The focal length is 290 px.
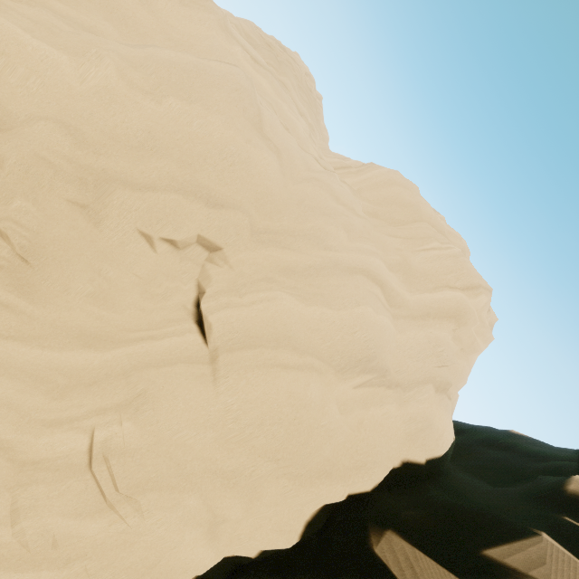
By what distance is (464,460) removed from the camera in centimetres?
946

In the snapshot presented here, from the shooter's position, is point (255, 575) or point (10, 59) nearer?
point (10, 59)

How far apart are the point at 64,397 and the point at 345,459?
6.20 metres

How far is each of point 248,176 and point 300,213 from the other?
1.63 m

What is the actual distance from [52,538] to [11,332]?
12.8ft

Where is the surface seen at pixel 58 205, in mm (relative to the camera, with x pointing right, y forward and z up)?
(-4841, 6062, 1752)

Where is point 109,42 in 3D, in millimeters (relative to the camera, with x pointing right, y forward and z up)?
(-3904, 6293, 5359)

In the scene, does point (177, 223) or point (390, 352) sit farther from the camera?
point (390, 352)

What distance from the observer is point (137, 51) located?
21.2 ft

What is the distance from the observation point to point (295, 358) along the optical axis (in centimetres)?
613

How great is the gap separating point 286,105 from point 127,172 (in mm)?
5734

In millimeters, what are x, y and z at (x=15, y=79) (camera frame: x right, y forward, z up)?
(-5406, 5719, 4155)

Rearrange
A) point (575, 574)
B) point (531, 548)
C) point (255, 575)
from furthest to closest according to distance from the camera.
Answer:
point (255, 575) > point (531, 548) > point (575, 574)

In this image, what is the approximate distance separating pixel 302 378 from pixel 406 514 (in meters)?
3.45

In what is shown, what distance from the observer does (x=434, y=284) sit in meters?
8.42

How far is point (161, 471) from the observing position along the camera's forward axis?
5219mm

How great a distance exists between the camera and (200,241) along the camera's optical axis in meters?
7.25

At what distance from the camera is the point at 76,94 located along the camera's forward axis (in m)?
6.04

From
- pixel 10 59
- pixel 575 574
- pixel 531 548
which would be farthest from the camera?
pixel 10 59

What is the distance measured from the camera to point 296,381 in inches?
235

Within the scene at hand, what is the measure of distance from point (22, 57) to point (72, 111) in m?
1.17

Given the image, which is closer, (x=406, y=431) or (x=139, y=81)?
(x=139, y=81)

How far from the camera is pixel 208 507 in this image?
17.8 ft
